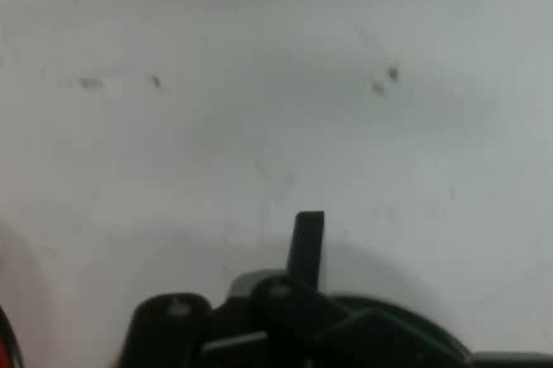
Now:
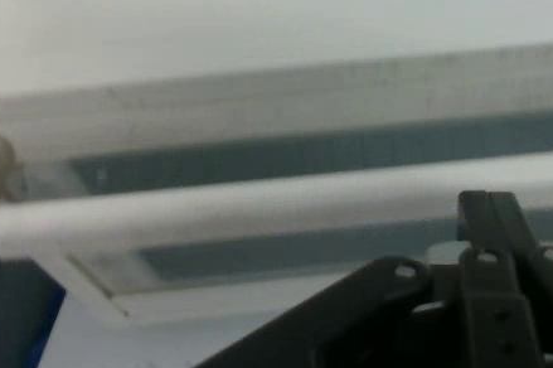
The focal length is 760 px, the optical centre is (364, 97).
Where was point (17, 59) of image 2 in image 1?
out of view
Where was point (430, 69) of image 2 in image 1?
out of view
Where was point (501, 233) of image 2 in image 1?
on the gripper
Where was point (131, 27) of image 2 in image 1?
out of view
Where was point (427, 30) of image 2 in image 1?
out of view
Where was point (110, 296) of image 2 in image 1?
out of view
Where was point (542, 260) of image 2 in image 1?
on the gripper
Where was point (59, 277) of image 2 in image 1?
out of view
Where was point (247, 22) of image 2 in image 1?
out of view
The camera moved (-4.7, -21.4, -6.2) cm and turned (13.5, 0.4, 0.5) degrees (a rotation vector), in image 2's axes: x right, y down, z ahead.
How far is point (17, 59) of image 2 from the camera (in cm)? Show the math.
In image 1: out of view, so can't triangulate
Depth: about 30.4 cm
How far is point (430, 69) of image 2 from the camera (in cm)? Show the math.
In image 1: out of view, so can't triangulate
Depth: about 29.9 cm
